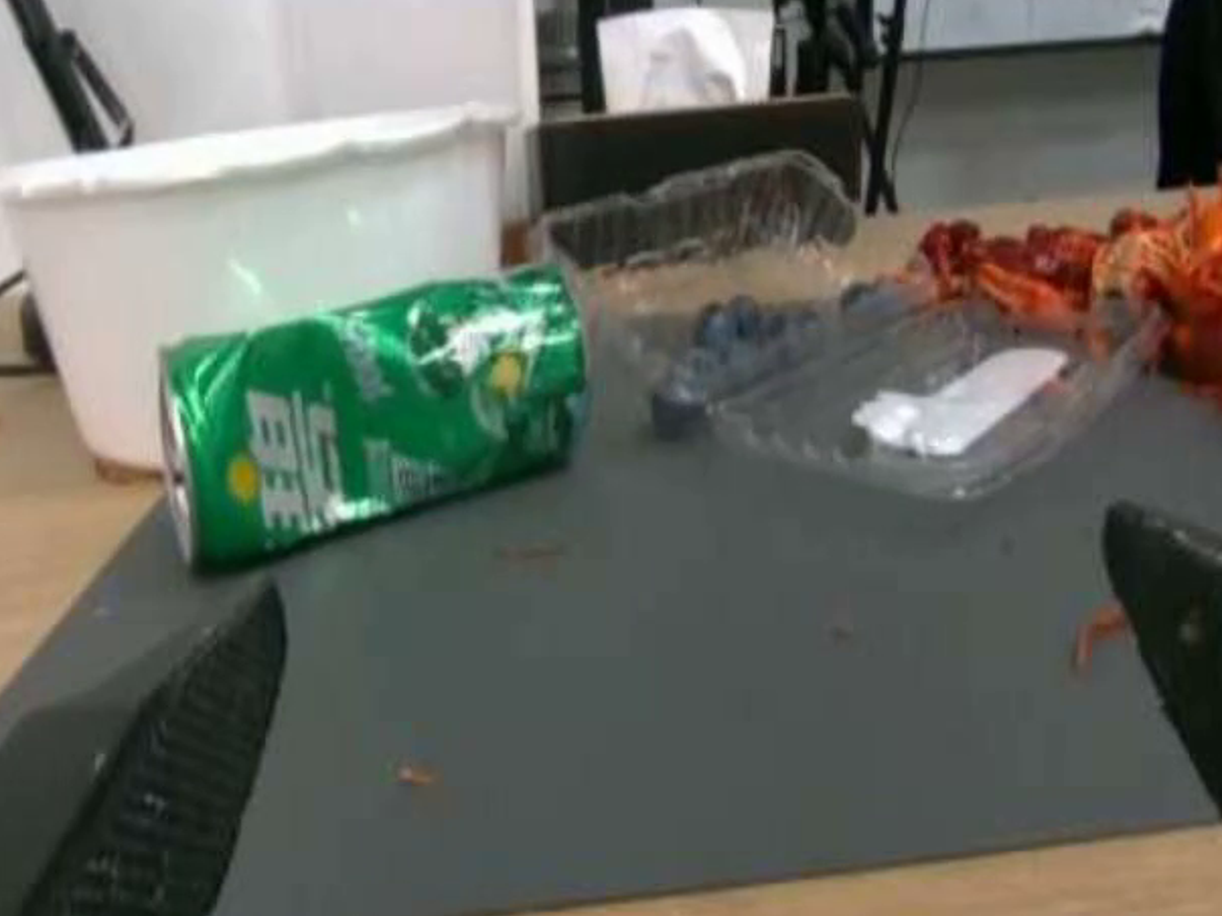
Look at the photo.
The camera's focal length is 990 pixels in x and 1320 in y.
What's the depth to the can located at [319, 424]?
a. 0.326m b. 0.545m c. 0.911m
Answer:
a.
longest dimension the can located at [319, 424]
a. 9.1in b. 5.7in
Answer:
b.
